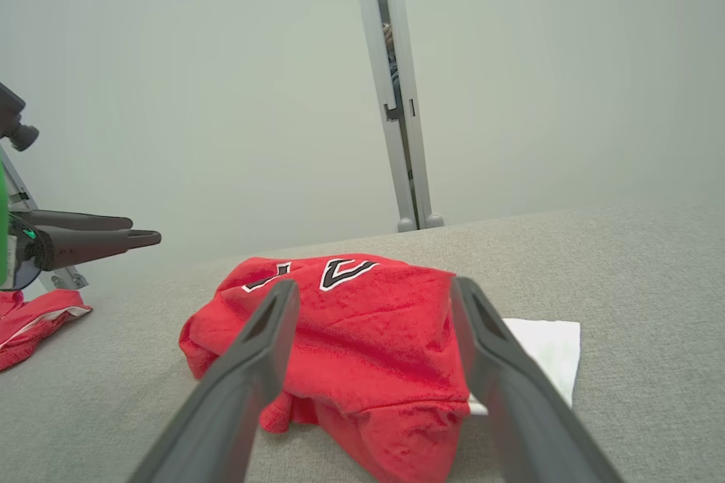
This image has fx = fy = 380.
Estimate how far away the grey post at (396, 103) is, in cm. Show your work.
Real span ≈ 8.4 cm
Edges: (378, 106), (417, 100)
Apparent span = √((417 - 378)² + (106 - 100)²) = 39 px
Depth = focal length × real span / apparent span = 380 × 8.4 / 39 = 81.8 cm
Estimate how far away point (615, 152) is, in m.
0.794
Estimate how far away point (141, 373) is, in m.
0.381
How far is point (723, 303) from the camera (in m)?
0.302
